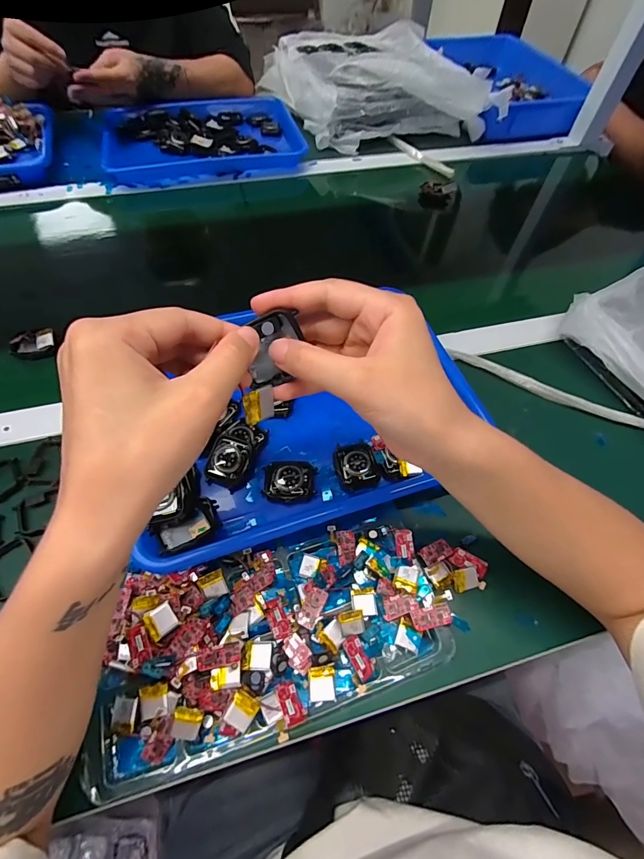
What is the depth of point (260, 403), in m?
0.217
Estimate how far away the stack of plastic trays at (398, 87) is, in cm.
73.1
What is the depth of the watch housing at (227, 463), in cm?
34.8
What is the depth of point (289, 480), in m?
0.338
